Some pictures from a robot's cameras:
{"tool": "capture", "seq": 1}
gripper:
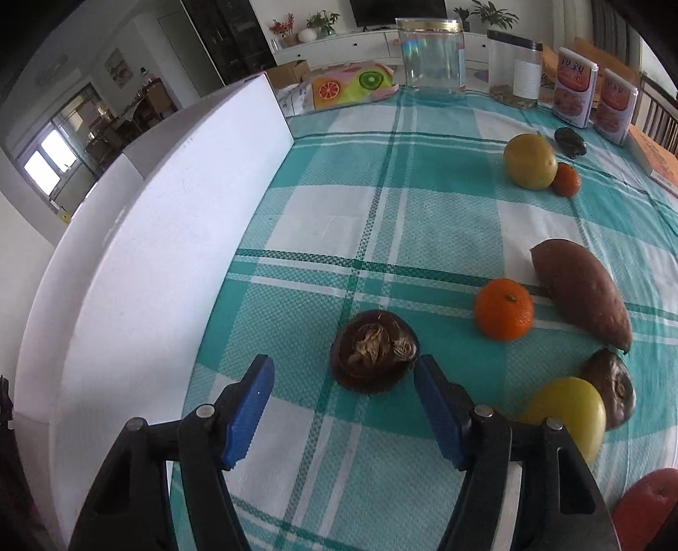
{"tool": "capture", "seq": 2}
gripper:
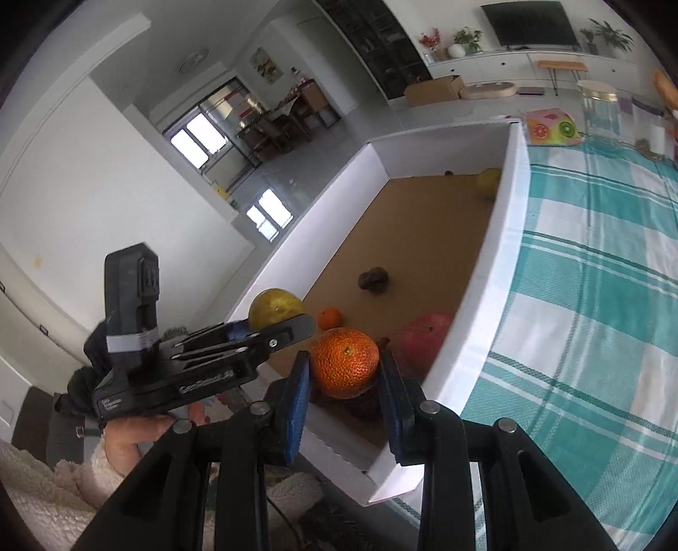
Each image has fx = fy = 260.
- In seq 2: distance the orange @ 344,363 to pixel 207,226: 205 centimetres
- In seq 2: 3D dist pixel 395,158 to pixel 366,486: 52 centimetres
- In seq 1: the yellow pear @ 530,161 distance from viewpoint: 14 centimetres
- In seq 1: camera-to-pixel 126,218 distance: 10 centimetres
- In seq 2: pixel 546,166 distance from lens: 30 centimetres
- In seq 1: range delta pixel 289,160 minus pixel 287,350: 10 centimetres
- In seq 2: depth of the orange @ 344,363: 11 centimetres
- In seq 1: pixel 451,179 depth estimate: 19 centimetres
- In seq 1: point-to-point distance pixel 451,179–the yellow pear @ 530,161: 7 centimetres
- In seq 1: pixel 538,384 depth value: 11 centimetres
